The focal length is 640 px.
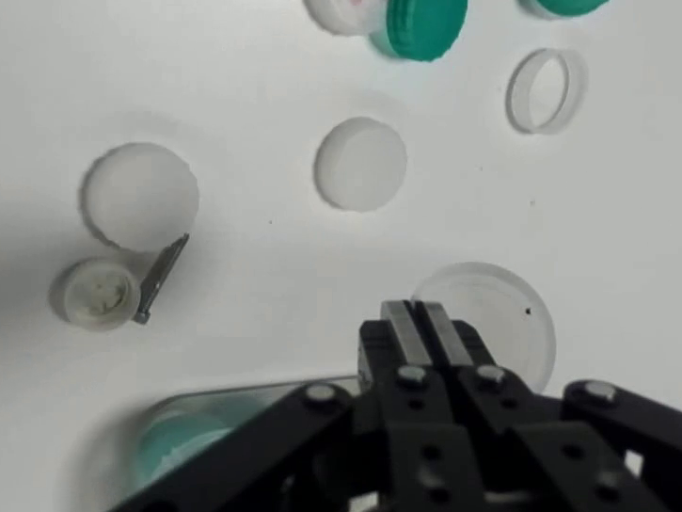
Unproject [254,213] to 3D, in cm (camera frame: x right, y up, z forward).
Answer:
(-3.6, 1.8, 26.2)

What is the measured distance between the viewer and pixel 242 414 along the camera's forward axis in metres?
0.273

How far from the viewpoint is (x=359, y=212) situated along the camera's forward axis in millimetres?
291

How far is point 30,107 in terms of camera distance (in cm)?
20.4

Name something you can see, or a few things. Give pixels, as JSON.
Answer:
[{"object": "cap", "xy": [510, 309]}]

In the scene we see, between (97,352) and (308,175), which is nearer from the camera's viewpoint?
(97,352)

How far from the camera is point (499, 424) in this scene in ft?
0.366

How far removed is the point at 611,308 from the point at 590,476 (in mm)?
362

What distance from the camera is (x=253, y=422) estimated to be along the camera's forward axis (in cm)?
11.1

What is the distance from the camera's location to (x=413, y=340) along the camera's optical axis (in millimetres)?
140

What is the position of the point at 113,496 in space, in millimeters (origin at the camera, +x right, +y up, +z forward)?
(-99, -105, 272)

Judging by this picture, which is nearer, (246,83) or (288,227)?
(246,83)

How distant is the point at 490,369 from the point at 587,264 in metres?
0.293

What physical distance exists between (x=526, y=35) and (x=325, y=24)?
4.35 inches

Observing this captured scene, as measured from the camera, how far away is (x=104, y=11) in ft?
0.678

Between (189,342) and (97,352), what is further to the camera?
(189,342)

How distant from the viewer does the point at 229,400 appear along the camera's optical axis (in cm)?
28.1

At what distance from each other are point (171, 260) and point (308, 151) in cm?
7.1
